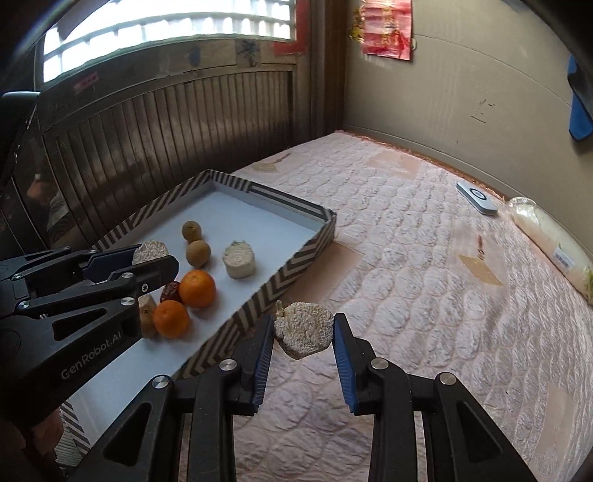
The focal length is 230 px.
When the spot at pixel 421,252 and the spot at pixel 182,366 are compared by distance to the camera, the closer is the spot at pixel 182,366.
The pink quilted bed at 426,260 lies at roughly 24 centimetres from the camera.
Comparing the spot at pixel 330,384 and the spot at pixel 279,92, the more distant object is the spot at pixel 279,92.
From the spot at pixel 279,92 to the pink quilted bed at 426,260 it is 57 centimetres.
The Euclidean distance from the spot at pixel 398,347 to the spot at pixel 209,134 measures 51 centimetres.
The spot at pixel 398,347 is at a depth of 17 centimetres.
The depth of the spot at pixel 209,134 is 42 centimetres.
distance from the spot at pixel 330,384 to the spot at pixel 421,252 is roughly 18 centimetres
